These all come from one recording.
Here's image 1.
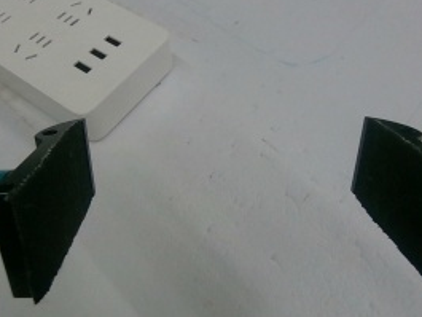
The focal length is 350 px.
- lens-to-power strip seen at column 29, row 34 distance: 0.225 meters
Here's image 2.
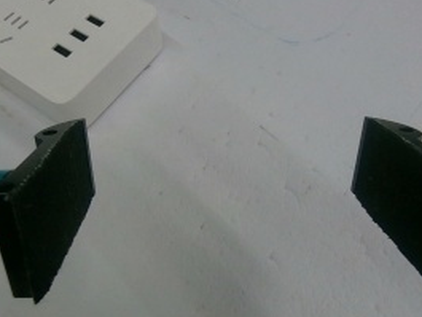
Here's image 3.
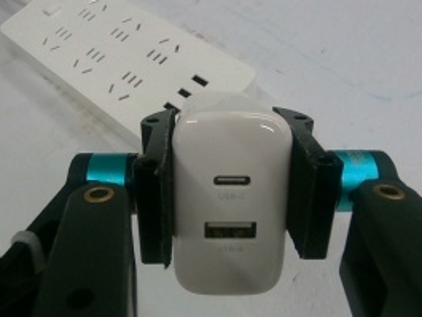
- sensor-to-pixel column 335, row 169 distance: 0.082 meters
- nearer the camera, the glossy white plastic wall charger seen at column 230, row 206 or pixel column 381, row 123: the glossy white plastic wall charger seen at column 230, row 206
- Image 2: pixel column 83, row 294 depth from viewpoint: 0.164 meters
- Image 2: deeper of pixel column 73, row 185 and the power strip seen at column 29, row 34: the power strip seen at column 29, row 34
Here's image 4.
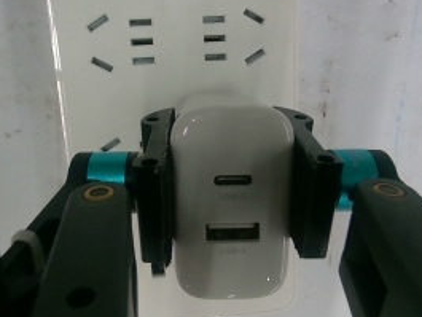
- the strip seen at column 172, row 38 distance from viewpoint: 0.119 meters
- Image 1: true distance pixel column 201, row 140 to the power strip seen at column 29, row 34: 0.136 meters
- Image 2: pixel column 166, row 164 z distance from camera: 0.195 meters
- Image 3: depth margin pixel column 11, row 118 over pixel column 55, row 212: 0.195 meters
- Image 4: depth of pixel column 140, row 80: 0.120 meters
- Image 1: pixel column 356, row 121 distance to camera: 0.235 meters
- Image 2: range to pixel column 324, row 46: 0.236 meters
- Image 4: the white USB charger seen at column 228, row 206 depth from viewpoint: 0.095 meters
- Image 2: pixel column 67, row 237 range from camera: 0.091 meters
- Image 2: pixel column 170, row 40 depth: 0.236 meters
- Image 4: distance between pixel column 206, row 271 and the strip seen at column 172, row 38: 0.077 meters
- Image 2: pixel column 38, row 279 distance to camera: 0.076 meters
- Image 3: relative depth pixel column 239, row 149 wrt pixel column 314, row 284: -0.098 meters
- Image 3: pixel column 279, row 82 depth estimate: 0.261 meters
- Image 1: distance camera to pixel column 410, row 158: 0.087 meters
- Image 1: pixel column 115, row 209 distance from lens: 0.198 meters
